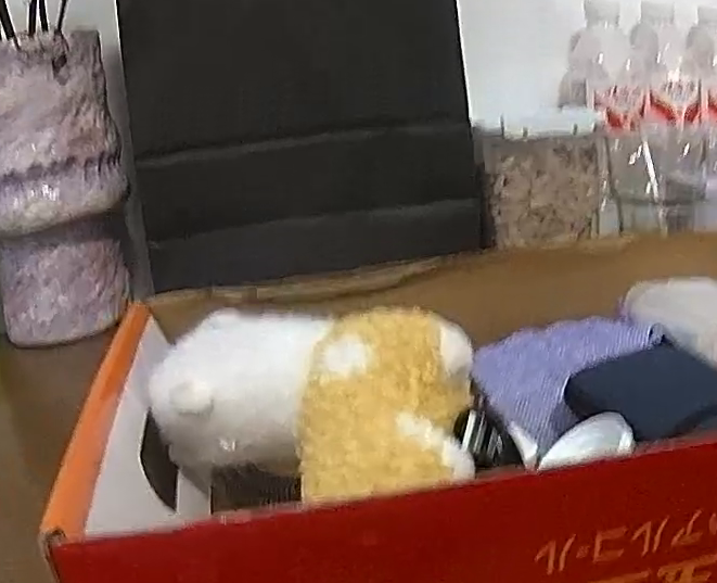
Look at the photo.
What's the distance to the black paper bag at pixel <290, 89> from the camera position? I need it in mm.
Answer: Somewhere near 595 millimetres.
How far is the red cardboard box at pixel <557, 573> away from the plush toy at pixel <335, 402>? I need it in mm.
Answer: Around 98 millimetres.
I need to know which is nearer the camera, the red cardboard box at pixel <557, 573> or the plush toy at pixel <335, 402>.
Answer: The red cardboard box, by the look of it.
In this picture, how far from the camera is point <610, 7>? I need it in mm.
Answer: Approximately 681 millimetres.
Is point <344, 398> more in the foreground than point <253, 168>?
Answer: yes
